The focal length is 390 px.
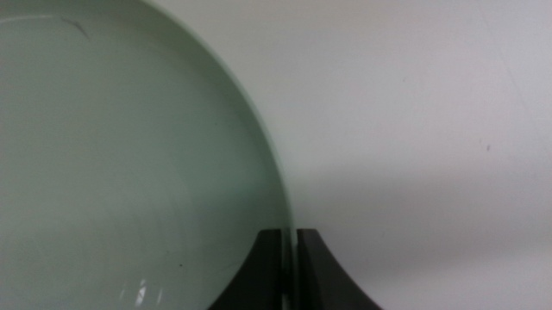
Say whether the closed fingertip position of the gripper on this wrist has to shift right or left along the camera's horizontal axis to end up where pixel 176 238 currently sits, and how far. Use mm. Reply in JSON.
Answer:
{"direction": "left", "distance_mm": 37}

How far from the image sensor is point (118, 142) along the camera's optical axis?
12.4 cm

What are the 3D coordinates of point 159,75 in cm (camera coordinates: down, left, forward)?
(-2.6, 3.5, 12.4)

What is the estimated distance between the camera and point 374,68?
12.5 centimetres

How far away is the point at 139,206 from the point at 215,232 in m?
0.025

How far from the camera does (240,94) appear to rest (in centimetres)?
12.7

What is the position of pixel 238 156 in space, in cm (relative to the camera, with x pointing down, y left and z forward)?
(0.0, 1.0, 12.3)

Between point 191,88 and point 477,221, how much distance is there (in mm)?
99

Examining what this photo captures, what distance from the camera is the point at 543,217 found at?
12.0 cm

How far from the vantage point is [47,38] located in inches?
4.94

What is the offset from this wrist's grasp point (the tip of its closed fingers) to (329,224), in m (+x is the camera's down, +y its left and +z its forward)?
(-0.010, -0.012, 0.007)

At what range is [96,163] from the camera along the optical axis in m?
0.124

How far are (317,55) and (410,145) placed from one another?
0.041m

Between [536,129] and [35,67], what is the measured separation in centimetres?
15.9

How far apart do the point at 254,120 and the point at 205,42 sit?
0.031m

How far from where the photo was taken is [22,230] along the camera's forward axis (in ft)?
0.409

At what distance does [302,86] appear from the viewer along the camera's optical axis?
0.416 feet

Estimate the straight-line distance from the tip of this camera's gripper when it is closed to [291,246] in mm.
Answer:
6

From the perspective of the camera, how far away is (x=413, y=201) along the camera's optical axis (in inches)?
4.86

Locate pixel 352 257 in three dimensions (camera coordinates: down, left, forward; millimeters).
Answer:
(32, -26, 125)
